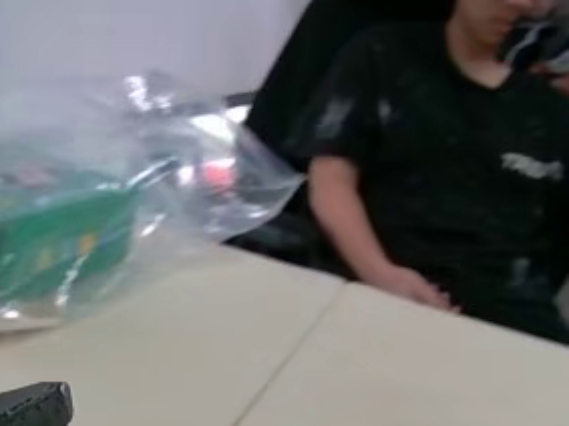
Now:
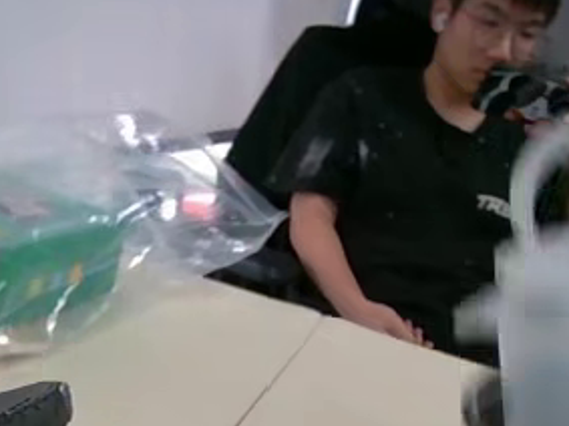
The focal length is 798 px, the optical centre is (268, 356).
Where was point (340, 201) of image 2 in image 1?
[362, 163]
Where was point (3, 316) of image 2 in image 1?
[11, 290]
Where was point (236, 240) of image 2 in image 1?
[253, 205]
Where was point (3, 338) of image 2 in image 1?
[12, 313]
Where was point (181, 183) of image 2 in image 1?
[196, 148]
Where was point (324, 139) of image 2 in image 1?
[344, 99]
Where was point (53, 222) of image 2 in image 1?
[60, 190]
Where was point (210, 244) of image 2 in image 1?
[225, 210]
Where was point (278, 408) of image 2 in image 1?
[299, 381]
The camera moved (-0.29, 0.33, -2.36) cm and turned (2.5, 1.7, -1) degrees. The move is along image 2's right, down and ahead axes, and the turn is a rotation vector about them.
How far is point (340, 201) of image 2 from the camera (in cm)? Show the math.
Match in image 1: (362, 163)
Lens distortion: small
Corrected for the turn = (362, 163) rotated by (-2.5, -1.7, 1) degrees = (340, 201)
Parallax in x = 340 - 340 = 0 px, too small to triangulate
Depth by eye ≈ 128.6 cm
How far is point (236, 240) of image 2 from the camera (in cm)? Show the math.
Match in image 1: (253, 205)
Lens distortion: small
Corrected for the turn = (253, 205) rotated by (-2.5, -1.7, 1) degrees = (232, 240)
Parallax in x = 232 - 236 = -4 px, too small to triangulate
Depth by eye ≈ 74.1 cm
